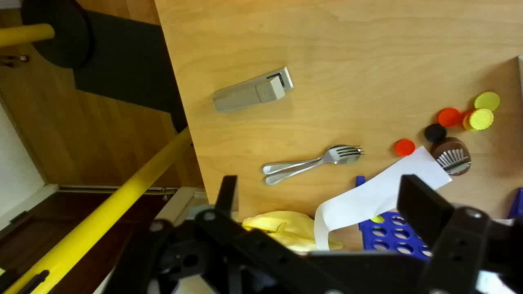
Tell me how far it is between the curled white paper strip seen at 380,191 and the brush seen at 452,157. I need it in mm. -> 123 mm.
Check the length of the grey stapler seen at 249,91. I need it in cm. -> 13.9 cm.
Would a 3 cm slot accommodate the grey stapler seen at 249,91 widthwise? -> Nope.
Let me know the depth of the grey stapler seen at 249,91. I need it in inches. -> 19.2 in.
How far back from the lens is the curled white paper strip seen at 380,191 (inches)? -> 20.7 in.
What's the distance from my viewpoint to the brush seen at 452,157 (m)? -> 0.481 m.
